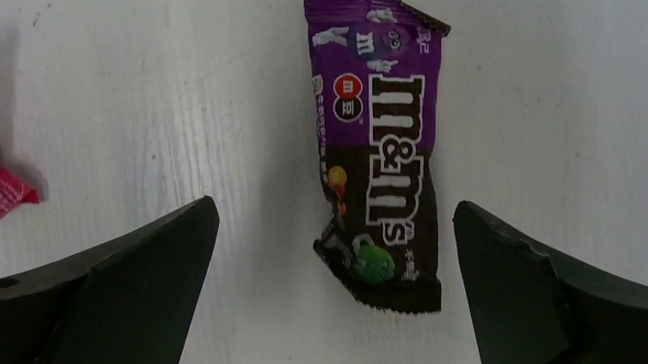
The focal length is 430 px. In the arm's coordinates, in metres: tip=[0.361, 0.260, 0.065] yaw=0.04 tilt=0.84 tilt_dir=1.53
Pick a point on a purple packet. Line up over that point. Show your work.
Purple packet: at (374, 178)
Going straight down, the gripper lands at: (331, 201)
Gap right in the picture ≈ 0.016 m
Gap up in the picture ≈ 0.009 m
Picture right, in the arm's axes = (cos(yaw), sin(yaw)) = (cos(0.04), sin(0.04)) = (0.999, 0.040)
Picture up, in the arm's axes = (-sin(yaw), cos(yaw)) = (-0.040, 0.999)
Move = gap right × picture right + gap up × picture up = 0.016 × (0.999, 0.040) + 0.009 × (-0.040, 0.999) = (0.016, 0.010) m
New position = tip + move = (0.361, 0.260) + (0.016, 0.010) = (0.377, 0.270) m
Length of the move = √(0.016² + 0.010²) = 0.019 m
Already lined up (within 0.02 m)? 0.019 < 0.02, so yes
